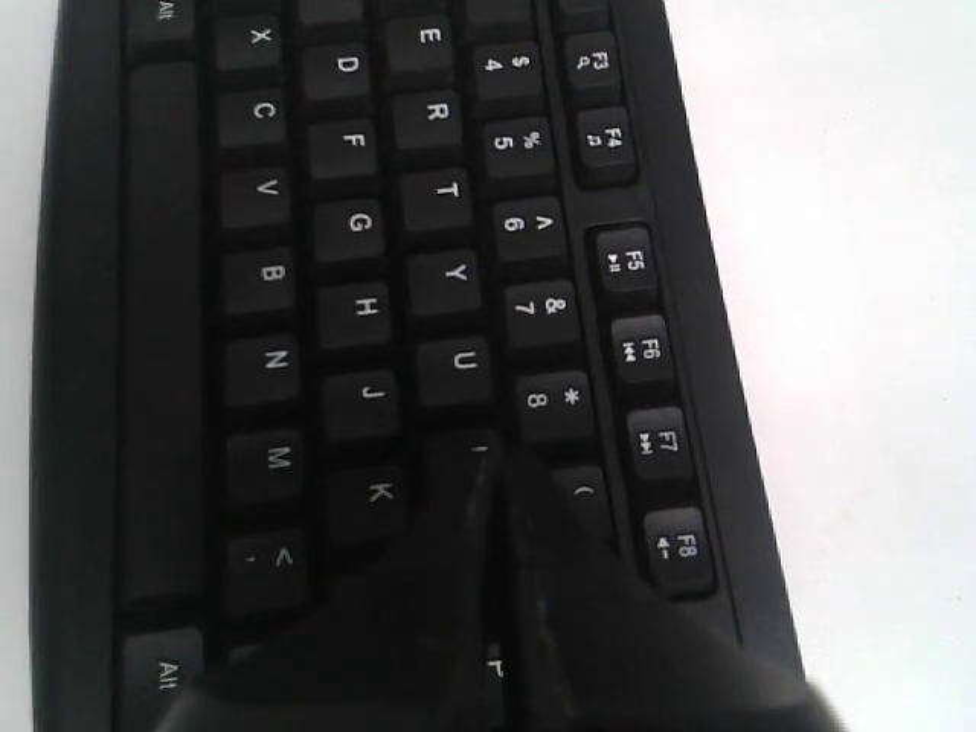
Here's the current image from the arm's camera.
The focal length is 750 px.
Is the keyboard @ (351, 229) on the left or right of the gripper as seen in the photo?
Left

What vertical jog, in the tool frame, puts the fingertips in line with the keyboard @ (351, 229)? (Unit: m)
Up by 0.039m

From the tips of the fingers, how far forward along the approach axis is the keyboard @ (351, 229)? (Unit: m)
Around 0.057m

